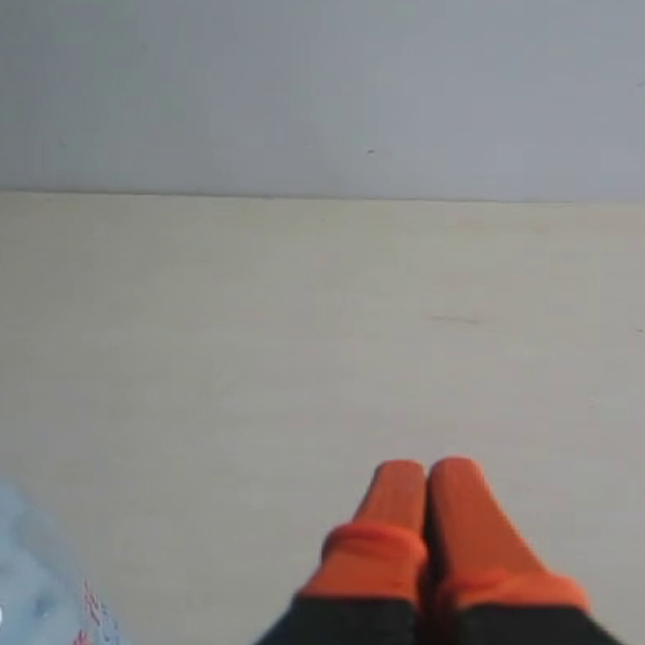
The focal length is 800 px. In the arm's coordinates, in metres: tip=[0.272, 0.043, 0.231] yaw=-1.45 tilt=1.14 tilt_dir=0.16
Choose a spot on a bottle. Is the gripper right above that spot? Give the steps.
Bottle: at (8, 637)
Going straight down, the gripper lands: below the picture
Error right in the picture ≈ -0.108 m
Error up in the picture ≈ 0.021 m
Picture right, in the arm's axes = (cos(yaw), sin(yaw)) = (cos(-1.45), sin(-1.45)) = (0.121, -0.993)
Picture up, in the arm's axes = (-sin(yaw), cos(yaw)) = (0.993, 0.121)
Move = error right * picture right + error up * picture up = -0.108 * (0.121, -0.993) + 0.021 * (0.993, 0.121) = (0.008, 0.110) m
Goal = tip + move = (0.272, 0.043) + (0.008, 0.110) = (0.280, 0.153) m
Length of the move = sqrt(0.008^2 + 0.110^2) = 0.110 m
Lined up (within 0.02 m)? 0.110 >= 0.02, so no
